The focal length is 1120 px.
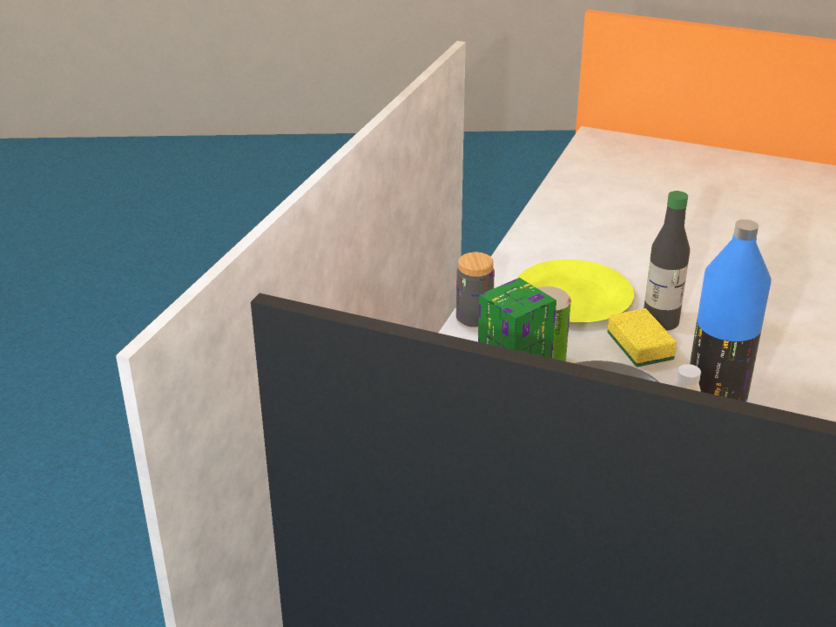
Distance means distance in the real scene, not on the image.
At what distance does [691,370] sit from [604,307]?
0.371m

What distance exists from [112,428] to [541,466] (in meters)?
2.102

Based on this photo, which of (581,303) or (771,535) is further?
(581,303)

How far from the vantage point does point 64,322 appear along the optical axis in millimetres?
3461

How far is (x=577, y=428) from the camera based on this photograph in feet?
3.660

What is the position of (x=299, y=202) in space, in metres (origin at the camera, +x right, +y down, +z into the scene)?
(-0.201, -0.187, 1.889)

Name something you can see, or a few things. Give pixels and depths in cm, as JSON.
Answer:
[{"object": "jar", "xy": [472, 285], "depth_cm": 177.8}]

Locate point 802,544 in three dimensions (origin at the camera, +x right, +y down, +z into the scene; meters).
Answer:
(0.373, 0.224, 1.085)

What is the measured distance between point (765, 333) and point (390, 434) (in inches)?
33.24

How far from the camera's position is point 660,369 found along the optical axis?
1729 millimetres

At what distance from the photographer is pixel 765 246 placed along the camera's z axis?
6.721 feet

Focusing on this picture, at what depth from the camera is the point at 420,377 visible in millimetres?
1160

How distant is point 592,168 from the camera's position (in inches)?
91.33

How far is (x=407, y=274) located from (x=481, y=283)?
0.717 metres

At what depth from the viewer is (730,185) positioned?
7.388 feet

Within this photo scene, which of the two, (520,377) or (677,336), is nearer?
(520,377)

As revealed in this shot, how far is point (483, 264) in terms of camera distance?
1.777 metres
